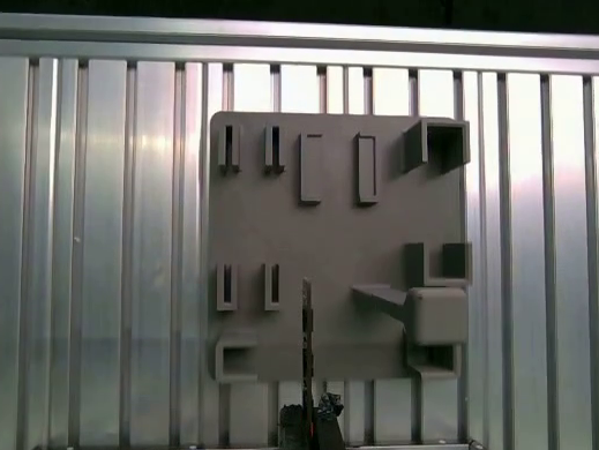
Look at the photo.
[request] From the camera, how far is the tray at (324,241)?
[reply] It's about 37.2 centimeters away.
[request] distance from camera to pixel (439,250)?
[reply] Depth: 38.1 centimeters.
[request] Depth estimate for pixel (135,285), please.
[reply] That's 36.0 centimeters.
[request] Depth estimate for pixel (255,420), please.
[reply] 36.2 centimeters, roughly.
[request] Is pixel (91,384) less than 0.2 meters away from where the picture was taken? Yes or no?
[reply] No
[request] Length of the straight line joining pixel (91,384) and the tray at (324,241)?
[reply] Roughly 21.8 centimeters in a straight line.
